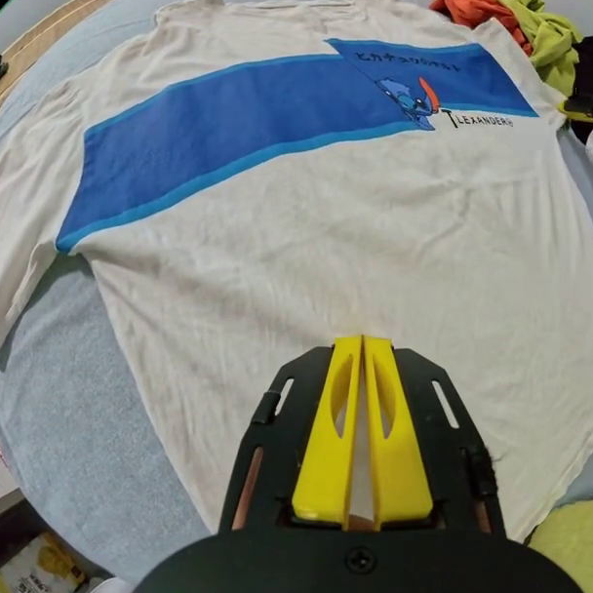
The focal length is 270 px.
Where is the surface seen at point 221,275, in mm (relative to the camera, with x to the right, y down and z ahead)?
(-49, -14, 182)

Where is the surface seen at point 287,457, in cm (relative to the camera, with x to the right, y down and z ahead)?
(-0.4, 4.3, 6.7)

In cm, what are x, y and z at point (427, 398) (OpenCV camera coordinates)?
(4.2, 3.3, 7.8)

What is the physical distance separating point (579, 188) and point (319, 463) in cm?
53.2

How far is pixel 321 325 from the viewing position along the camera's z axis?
180 millimetres

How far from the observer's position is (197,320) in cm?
17.4

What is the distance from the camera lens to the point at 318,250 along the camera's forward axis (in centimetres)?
19.2

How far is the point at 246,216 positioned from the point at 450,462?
0.186m

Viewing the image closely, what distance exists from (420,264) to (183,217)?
17.8 cm

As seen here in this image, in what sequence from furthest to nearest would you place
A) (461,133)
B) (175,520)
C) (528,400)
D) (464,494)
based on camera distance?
(461,133)
(528,400)
(175,520)
(464,494)

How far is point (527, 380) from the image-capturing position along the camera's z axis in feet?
0.605

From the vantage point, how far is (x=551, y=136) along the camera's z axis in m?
0.277

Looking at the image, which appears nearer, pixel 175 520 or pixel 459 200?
pixel 175 520

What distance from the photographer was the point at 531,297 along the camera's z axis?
0.672 feet

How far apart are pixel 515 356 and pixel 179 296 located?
0.901ft

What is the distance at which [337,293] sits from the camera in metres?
0.186

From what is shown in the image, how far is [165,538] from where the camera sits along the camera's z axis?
0.449 ft

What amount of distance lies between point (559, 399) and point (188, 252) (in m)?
0.367

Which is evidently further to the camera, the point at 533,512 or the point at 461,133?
the point at 461,133

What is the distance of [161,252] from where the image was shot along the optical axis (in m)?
0.181

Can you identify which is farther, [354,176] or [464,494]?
[354,176]

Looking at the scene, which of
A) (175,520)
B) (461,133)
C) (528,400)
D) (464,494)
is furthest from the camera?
(461,133)

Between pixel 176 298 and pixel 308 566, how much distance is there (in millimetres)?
167
